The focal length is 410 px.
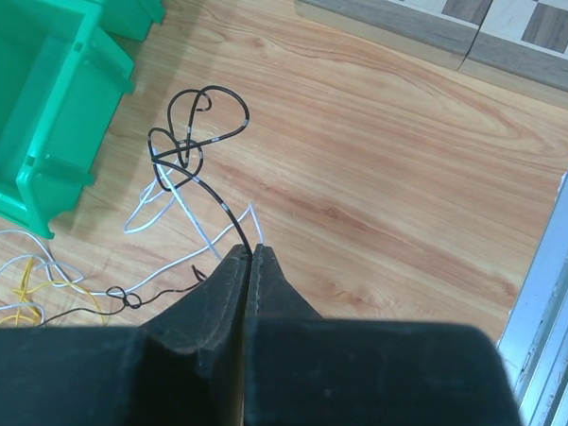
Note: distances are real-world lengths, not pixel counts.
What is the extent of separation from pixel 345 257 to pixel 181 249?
134 mm

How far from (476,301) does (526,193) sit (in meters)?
0.089

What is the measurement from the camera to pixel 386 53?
333 mm

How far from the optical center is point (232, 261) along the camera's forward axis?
12.4 cm

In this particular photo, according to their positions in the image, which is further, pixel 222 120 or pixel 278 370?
pixel 222 120

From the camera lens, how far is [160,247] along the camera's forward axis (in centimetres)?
33.8

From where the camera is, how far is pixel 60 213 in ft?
1.156

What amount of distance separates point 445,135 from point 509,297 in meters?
0.129

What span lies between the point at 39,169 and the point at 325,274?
22.5 cm

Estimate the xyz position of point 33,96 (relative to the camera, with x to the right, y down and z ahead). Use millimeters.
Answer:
(-236, -110, 367)

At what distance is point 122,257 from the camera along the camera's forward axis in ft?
1.118

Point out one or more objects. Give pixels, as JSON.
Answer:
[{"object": "white cable", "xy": [183, 259]}, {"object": "yellow cable", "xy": [23, 292]}, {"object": "black cable", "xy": [221, 204]}]

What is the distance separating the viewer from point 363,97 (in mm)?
332

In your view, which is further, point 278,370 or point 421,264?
point 421,264

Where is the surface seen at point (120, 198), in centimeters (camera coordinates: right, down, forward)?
(-14.3, -1.3, 34.7)

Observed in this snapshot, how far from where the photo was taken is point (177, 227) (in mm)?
338

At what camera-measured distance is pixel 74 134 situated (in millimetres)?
309
